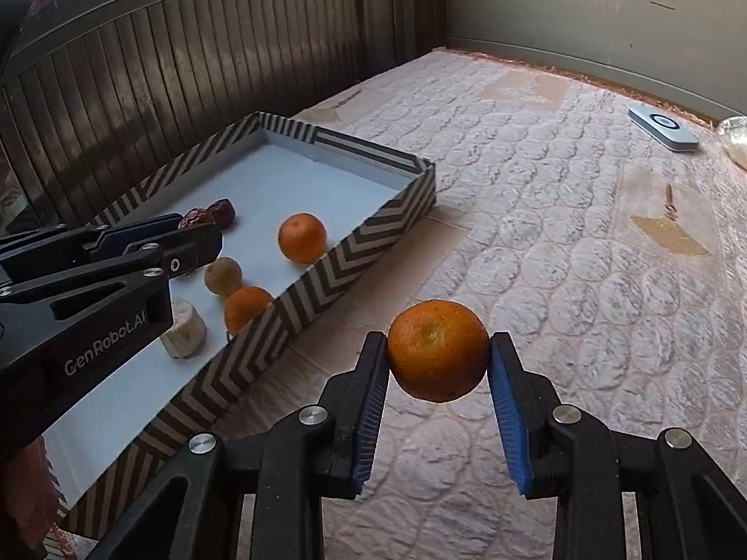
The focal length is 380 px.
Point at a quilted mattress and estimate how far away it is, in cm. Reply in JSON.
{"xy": [544, 232], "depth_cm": 25.7}
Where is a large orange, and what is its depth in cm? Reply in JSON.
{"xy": [436, 342], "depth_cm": 10.8}
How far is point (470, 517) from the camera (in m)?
0.13
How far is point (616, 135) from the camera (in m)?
0.38
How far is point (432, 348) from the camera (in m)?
0.11
